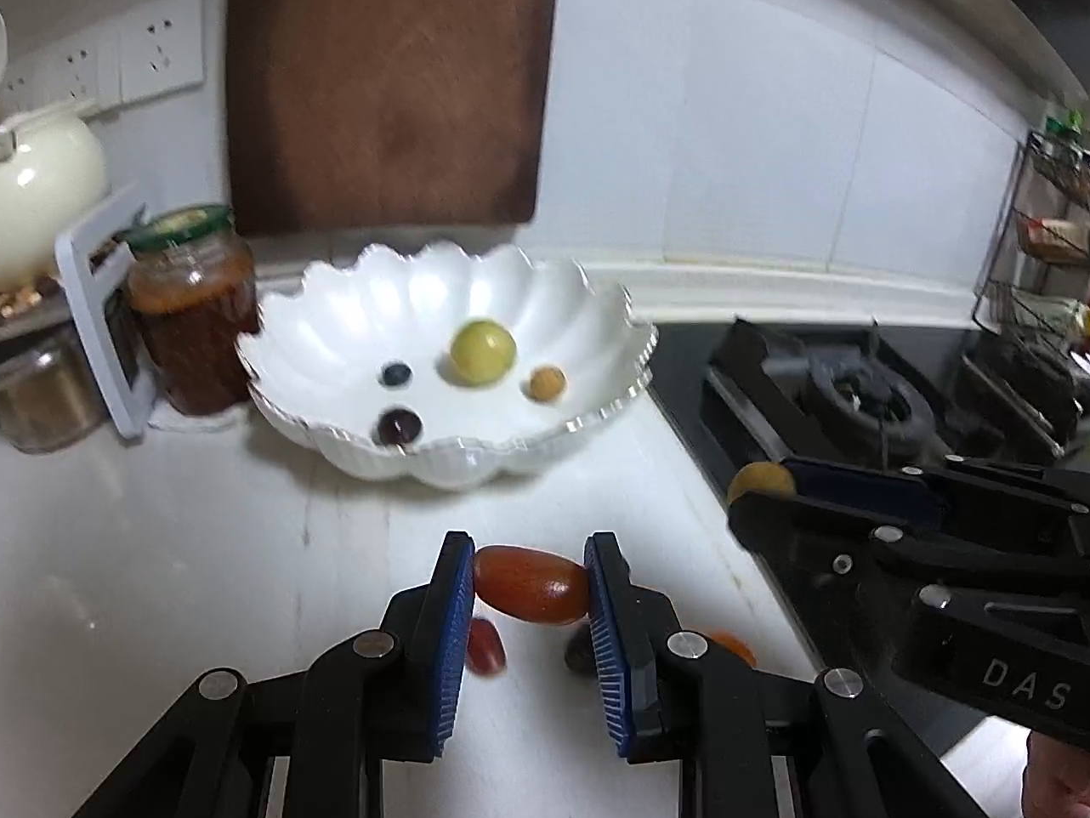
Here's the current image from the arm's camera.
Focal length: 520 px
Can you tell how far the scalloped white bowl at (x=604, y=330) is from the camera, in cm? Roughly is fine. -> Depth: 40 cm.
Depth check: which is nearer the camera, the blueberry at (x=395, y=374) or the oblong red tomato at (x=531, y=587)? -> The oblong red tomato, by the look of it.
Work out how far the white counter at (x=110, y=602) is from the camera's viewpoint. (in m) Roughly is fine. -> Maybe 0.21 m.
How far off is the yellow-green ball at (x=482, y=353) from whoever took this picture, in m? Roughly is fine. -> Looks like 0.36 m.
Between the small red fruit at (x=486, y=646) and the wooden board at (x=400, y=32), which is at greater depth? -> The wooden board is further away.
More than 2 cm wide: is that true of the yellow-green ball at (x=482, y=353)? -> yes
